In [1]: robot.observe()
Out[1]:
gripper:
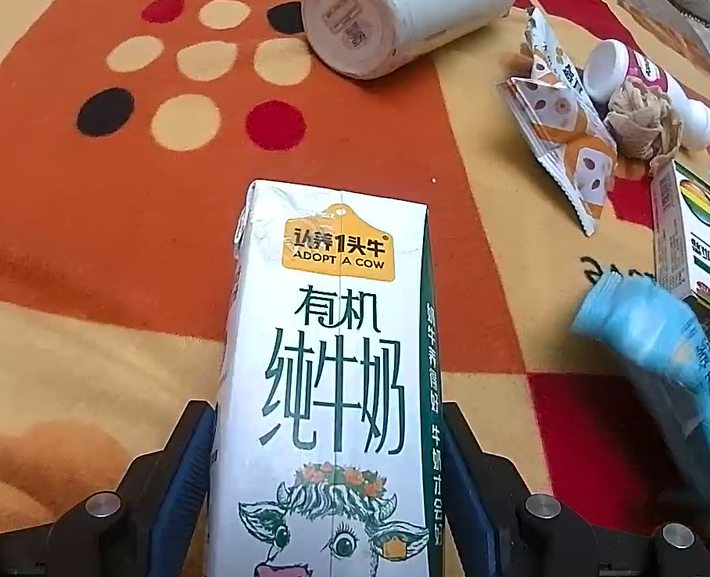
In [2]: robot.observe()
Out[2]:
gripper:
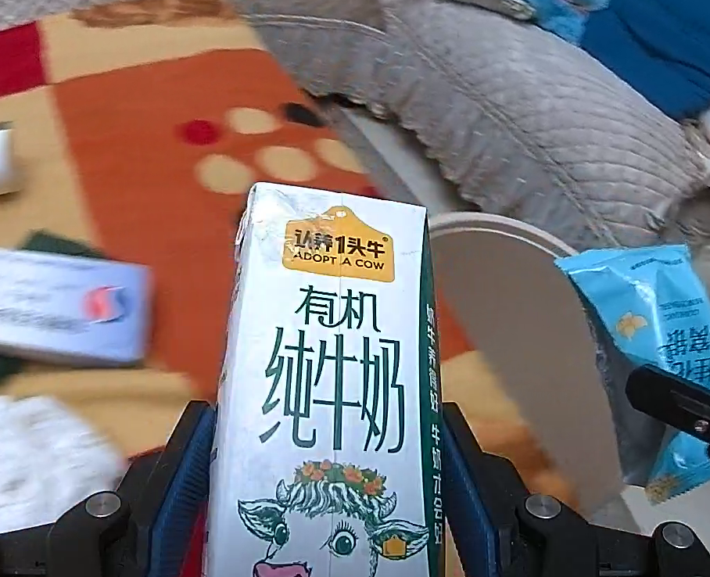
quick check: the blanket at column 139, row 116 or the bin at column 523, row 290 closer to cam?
blanket

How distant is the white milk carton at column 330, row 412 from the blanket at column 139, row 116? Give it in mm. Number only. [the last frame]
295

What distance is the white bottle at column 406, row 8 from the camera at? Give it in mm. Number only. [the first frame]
196

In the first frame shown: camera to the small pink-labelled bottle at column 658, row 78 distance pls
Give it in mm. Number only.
259

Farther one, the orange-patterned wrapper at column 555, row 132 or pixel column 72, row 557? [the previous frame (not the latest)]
orange-patterned wrapper at column 555, row 132

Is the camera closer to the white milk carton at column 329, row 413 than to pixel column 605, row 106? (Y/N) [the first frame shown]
Y

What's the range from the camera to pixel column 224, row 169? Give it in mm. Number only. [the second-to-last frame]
191

